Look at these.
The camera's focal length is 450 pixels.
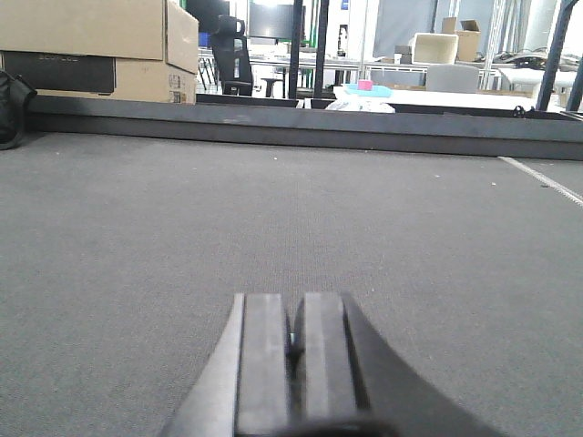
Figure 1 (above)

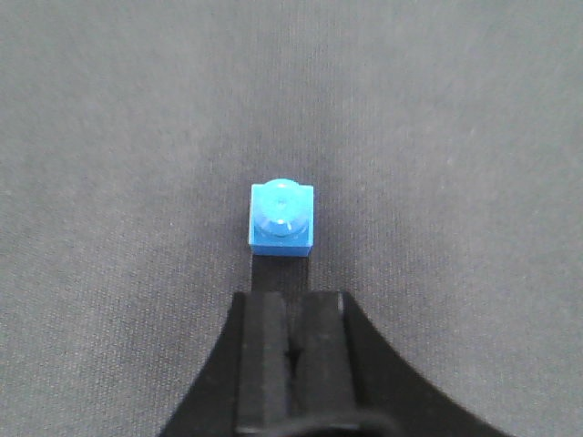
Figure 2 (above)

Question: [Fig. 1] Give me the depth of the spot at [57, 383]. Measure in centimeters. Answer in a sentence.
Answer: The depth is 29.1 centimetres.

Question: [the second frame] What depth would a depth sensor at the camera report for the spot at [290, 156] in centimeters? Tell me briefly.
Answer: 28.0 centimetres, roughly.

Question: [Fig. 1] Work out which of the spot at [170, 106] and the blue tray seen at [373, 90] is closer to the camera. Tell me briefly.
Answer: Should be the spot at [170, 106].

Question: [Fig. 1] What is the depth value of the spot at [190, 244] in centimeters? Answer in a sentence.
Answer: The camera is 49.4 centimetres from the spot at [190, 244].

